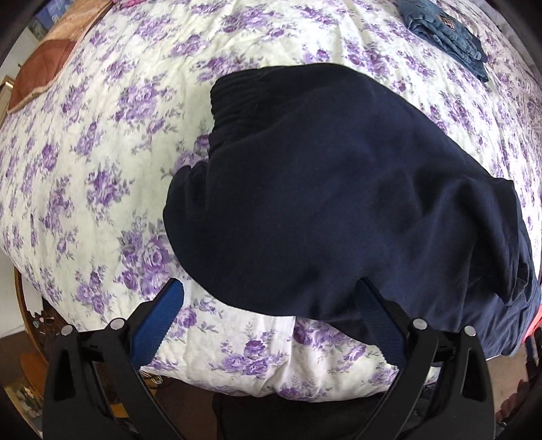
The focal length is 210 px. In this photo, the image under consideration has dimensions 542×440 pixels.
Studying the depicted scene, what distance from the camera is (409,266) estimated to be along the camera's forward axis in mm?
130

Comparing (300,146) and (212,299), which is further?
(212,299)

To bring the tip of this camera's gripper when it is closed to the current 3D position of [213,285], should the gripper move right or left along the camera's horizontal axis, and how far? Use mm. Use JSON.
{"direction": "left", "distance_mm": 23}

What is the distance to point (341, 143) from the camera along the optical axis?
0.279 ft

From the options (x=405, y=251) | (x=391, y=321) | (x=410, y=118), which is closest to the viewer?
(x=391, y=321)

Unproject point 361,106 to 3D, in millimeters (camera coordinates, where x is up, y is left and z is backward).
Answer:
(57, -46, -83)

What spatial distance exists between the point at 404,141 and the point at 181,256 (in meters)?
0.148

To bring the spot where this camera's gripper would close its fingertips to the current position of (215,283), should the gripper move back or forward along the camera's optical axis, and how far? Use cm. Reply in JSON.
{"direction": "back", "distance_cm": 4.6}

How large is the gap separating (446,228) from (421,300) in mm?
64

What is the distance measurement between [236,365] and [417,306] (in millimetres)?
160

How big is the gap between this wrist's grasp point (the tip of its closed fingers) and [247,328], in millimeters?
48

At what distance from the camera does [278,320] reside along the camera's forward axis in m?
0.146

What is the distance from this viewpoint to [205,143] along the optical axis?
149mm

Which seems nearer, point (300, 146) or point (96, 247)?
point (300, 146)

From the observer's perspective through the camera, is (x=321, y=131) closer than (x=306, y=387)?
Yes

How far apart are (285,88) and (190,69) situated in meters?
0.132

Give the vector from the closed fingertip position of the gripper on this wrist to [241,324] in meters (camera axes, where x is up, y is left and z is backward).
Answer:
(-0.041, 0.020, -0.009)

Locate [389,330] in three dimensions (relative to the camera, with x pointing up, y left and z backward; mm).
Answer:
(-46, -51, -69)

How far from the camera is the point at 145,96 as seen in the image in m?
0.156

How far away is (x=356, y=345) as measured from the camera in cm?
15.0

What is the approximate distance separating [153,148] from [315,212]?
0.473 feet

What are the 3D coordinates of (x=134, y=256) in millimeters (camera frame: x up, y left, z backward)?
(-27, 108, -142)

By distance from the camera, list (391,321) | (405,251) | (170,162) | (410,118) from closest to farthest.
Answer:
(391,321) → (410,118) → (405,251) → (170,162)

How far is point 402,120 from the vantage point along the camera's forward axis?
0.097 m

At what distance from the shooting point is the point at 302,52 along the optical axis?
15.6 cm

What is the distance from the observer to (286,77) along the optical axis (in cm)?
10.0

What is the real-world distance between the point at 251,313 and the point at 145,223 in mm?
107
